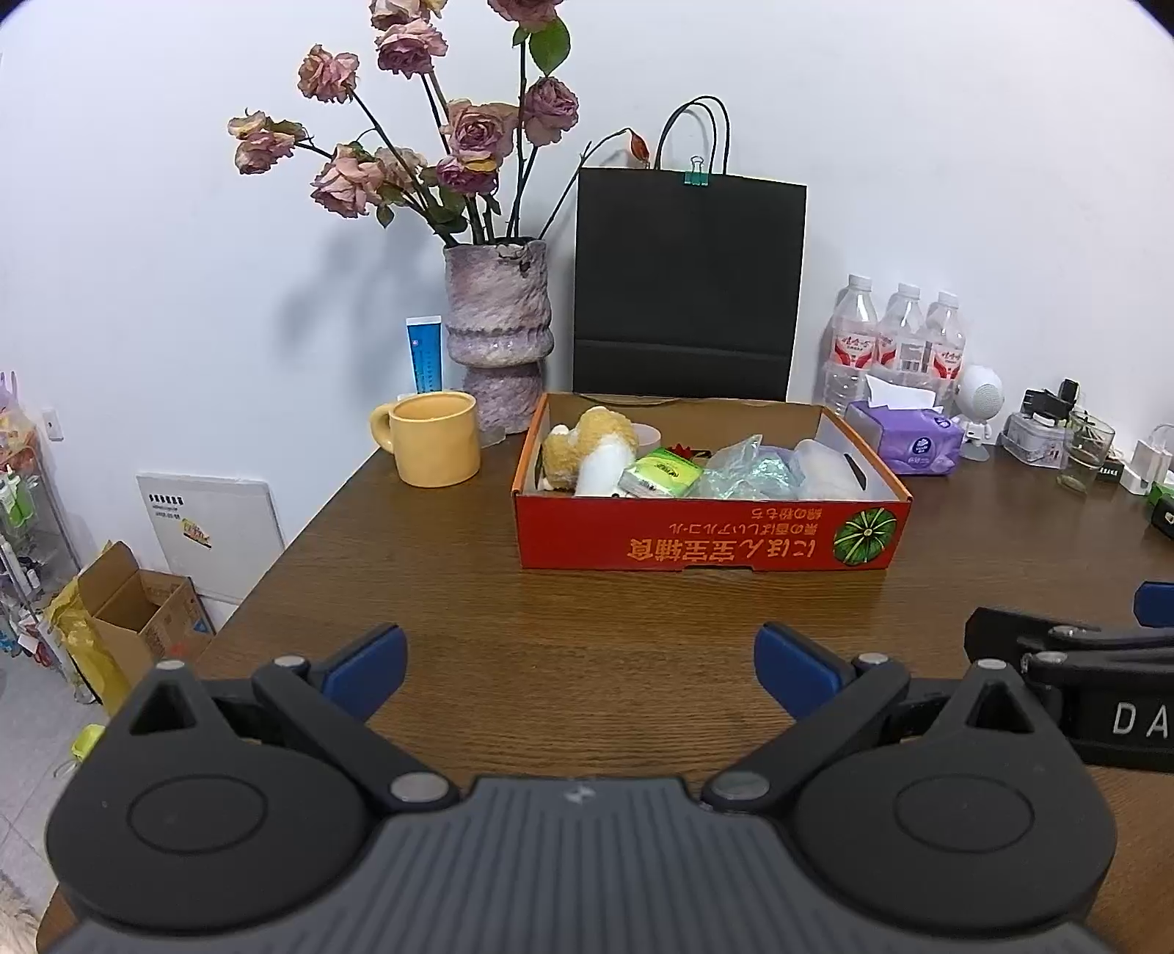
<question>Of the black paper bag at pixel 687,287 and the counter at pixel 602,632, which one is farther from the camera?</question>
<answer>The black paper bag, by depth.</answer>
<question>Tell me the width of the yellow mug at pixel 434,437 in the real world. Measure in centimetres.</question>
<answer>Something like 9.3 centimetres.</answer>
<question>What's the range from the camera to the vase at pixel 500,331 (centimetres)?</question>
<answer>About 61.1 centimetres.</answer>
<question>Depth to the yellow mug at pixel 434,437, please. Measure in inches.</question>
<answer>Estimated at 21.2 inches.</answer>
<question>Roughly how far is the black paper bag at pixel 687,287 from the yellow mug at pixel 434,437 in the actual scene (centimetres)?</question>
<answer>They're about 31.6 centimetres apart.</answer>
